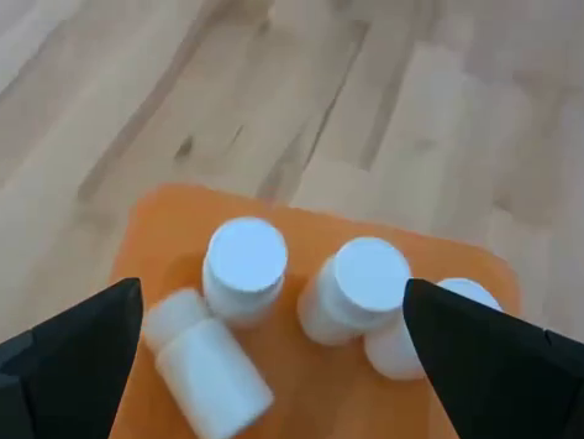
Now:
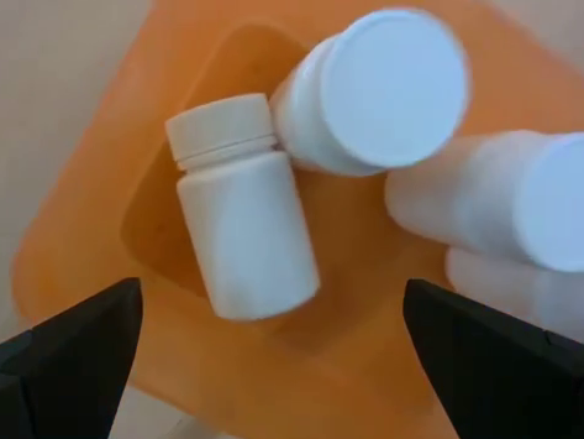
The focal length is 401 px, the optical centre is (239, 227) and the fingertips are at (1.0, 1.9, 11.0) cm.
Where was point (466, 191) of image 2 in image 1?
[322, 291]
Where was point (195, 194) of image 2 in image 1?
[167, 360]
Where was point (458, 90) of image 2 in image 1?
[280, 245]
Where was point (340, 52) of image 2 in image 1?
[212, 244]
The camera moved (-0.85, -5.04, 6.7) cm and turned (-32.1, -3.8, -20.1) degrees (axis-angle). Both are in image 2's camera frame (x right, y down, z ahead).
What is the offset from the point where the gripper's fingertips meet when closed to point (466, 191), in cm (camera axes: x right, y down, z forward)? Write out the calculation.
Match in image 1: (322, 291)
Lens distortion: small
Corrected for the turn = (322, 291) rotated by (32.1, 3.8, 20.1) degrees = (368, 94)
Disparity in x = 368 - 466 = -98 px
Pixels from centre = 368 - 239 = 129 px
Depth = (focal length × move right - pixels from centre × move ahead) / disparity = (401 × (-0.85) - 129 × 6.7) / (-98) = (-340.85 - 864.3) / (-98) = -1205.15 / (-98) = 12.3 cm
Right of the camera = (x - centre x) × depth / focal length = (466 - 239) × 12.3 / 401 = 7.0 cm
Down from the camera = (y - centre y) × depth / focal length = (191 - 227) × 12.3 / 401 = -1.1 cm
Offset = (right, down, depth) - fingertips = (7.0, -1.1, 12.3) - (1.0, 1.9, 11.0) = (6.0, -3.0, 1.3) cm
Between the fingers? no
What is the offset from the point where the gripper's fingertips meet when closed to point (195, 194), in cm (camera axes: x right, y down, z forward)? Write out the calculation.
Match in image 1: (167, 360)
Lens distortion: small
Corrected for the turn = (167, 360) rotated by (32.1, 3.8, 20.1) degrees = (194, 105)
Disparity in y = 105 - 194 = -89 px
Pixels from centre = 105 - 227 = -122 px
Depth = (focal length × move down - pixels from centre × move ahead) / disparity = (401 × (-5.04) - (-122) × 6.7) / (-89) = (-2021.04 - (-817.4)) / (-89) = -1203.64 / (-89) = 13.5 cm
Right of the camera = (x - centre x) × depth / focal length = (195 - 239) × 13.5 / 401 = -1.5 cm
Down from the camera = (y - centre y) × depth / focal length = (194 - 227) × 13.5 / 401 = -1.1 cm
Offset = (right, down, depth) - fingertips = (-1.5, -1.1, 13.5) - (1.0, 1.9, 11.0) = (-2.5, -3.0, 2.5) cm
Between the fingers? no
